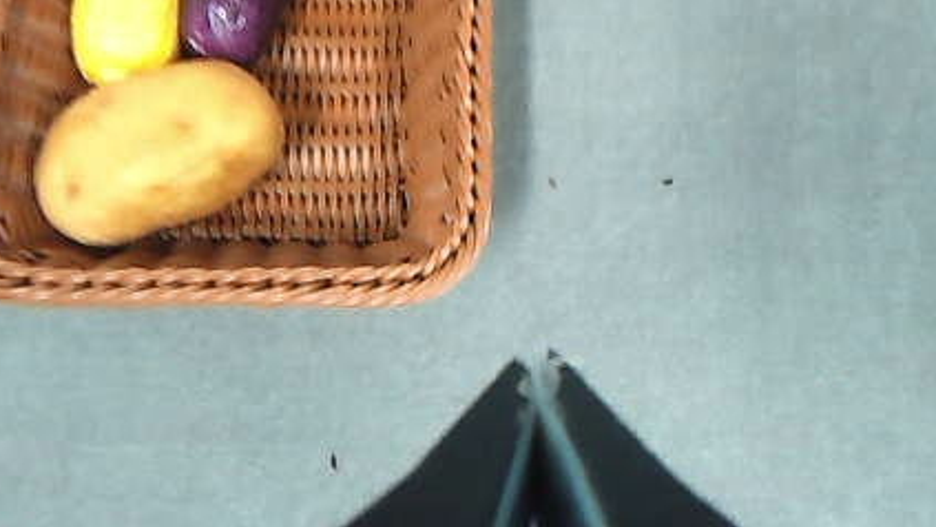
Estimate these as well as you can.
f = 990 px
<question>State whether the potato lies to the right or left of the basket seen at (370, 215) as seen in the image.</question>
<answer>Left</answer>
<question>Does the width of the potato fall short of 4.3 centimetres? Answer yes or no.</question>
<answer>No</answer>
